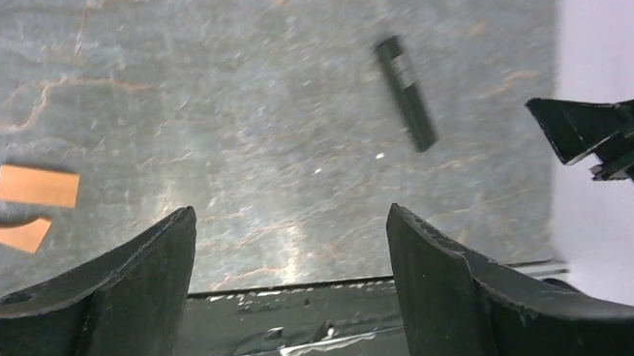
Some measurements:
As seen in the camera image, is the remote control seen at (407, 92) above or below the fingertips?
Above
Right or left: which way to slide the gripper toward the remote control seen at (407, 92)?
Right
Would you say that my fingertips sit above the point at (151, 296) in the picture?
Yes
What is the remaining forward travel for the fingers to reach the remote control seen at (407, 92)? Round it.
34 centimetres
